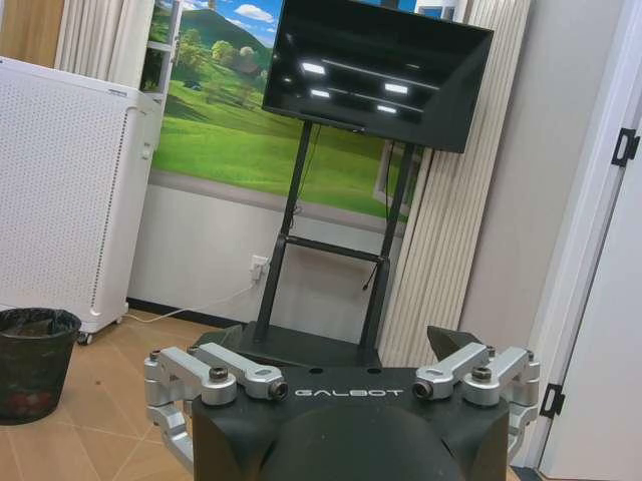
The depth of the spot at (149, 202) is 6.9 feet.
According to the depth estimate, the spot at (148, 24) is 6.2 feet from the camera.
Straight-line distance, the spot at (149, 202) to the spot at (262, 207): 2.0 feet.
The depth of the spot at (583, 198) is 4.4 feet.
